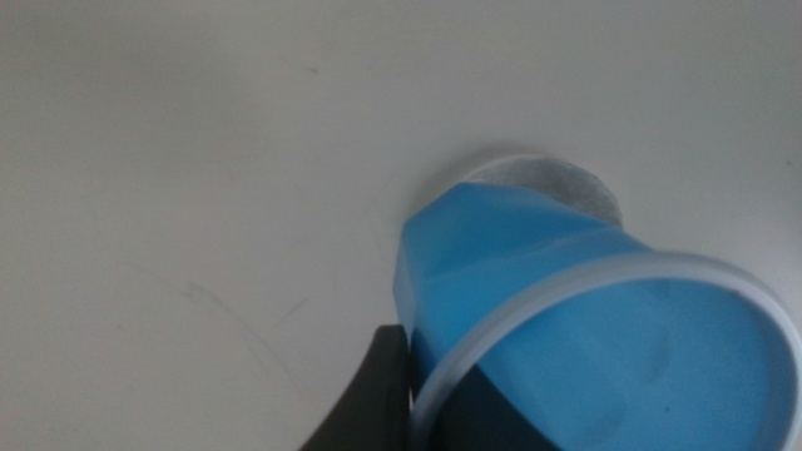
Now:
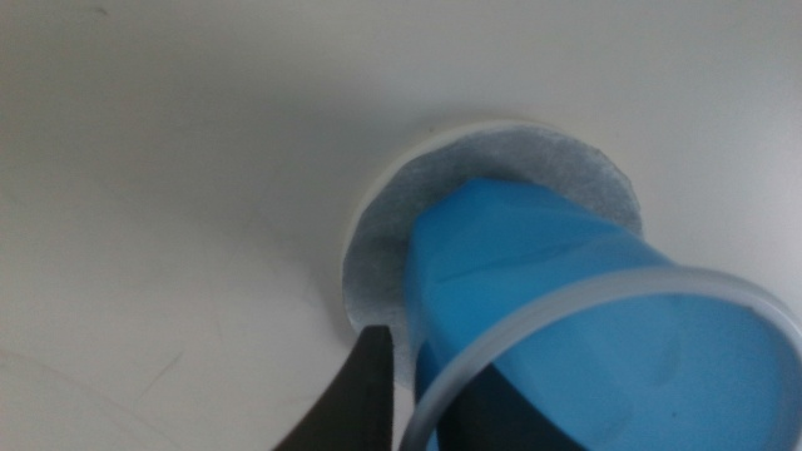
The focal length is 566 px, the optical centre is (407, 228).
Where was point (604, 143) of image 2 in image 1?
[599, 172]
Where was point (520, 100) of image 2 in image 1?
[544, 140]
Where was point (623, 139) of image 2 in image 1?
[611, 170]
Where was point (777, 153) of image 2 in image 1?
[717, 188]
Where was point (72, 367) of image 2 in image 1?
[235, 301]
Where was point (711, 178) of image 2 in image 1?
[672, 202]
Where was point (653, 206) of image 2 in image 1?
[633, 218]
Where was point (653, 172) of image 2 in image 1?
[632, 194]
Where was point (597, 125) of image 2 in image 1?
[594, 160]
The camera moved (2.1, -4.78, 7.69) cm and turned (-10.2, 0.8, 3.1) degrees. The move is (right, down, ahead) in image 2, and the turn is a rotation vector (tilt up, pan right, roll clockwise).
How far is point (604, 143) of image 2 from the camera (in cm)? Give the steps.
In image 1: (599, 172)
Lens distortion: small
Without the rotation = (599, 172) rotated by (10.2, -0.8, -3.1) degrees = (591, 57)
Shift in y = 57 - 143 = -86 px
Pixels from centre = 57 - 228 = -171 px
Depth = (focal length · move down - pixels from centre · move ahead) / shift = (566 · (-4.78) - (-171) · 7.69) / (-86) = (-2705.48 - (-1314.99)) / (-86) = -1390.49 / (-86) = 16.2 cm
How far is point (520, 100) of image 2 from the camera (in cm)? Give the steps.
In image 1: (544, 140)
Lens distortion: small
Without the rotation = (544, 140) rotated by (10.2, -0.8, -3.1) degrees = (534, 26)
Shift in y = 26 - 100 = -74 px
Pixels from centre = 26 - 228 = -202 px
Depth = (focal length · move down - pixels from centre · move ahead) / shift = (566 · (-4.78) - (-202) · 7.69) / (-74) = (-2705.48 - (-1553.38)) / (-74) = -1152.1 / (-74) = 15.6 cm
